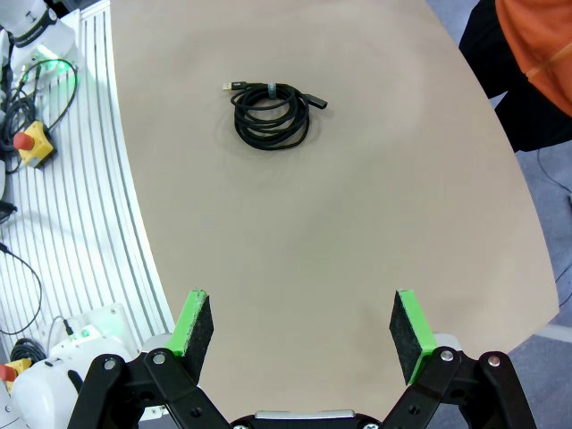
[request] If I drew a straight line from pixel (37, 259) to pixel (384, 200), how long would it be?
Options: 1035 mm | 710 mm
[reply] 710 mm
[request] If I drew a straight line from pixel (338, 155) to pixel (471, 225), how long would it be?
Options: 624 mm | 376 mm | 227 mm
[reply] 227 mm
[request] If I drew a straight line from pixel (274, 289) to pixel (61, 179), how long would it be?
Options: 382 mm | 544 mm
[reply] 544 mm
[request] Depth to pixel (274, 289), please.
Options: 269 mm | 423 mm | 666 mm
[reply] 423 mm
